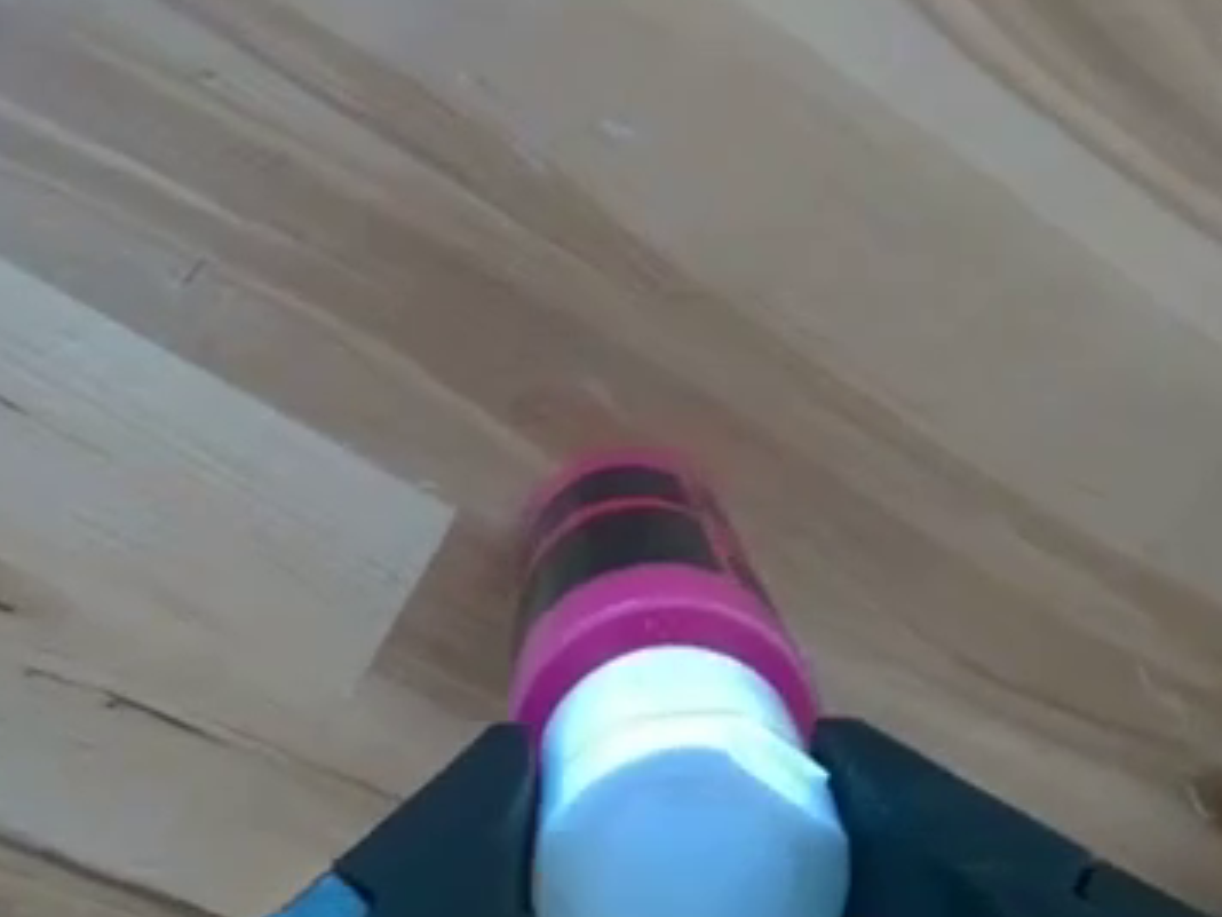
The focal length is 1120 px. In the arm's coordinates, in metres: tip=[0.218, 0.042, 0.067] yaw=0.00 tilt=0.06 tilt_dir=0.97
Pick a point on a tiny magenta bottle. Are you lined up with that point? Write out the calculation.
Tiny magenta bottle: pixel (616, 589)
Spot straight below the gripper: (693, 758)
Offset right in the image ≈ -0.007 m
Offset up in the image ≈ 0.014 m
Image right, in the arm's axes = (cos(yaw), sin(yaw)) = (cos(0.00), sin(0.00)) = (1.000, 0.000)
Image up, in the arm's axes = (-sin(yaw), cos(yaw)) = (0.000, 1.000)
Move = offset right × image right + offset up × image up = -0.007 × (1.000, 0.000) + 0.014 × (0.000, 1.000) = (-0.007, 0.014) m
New position = tip + move = (0.218, 0.042) + (-0.007, 0.014) = (0.211, 0.056) m
Length of the move = √((-0.007)² + 0.014²) = 0.016 m
Lined up (within 0.02 m)? 0.016 < 0.02, so yes
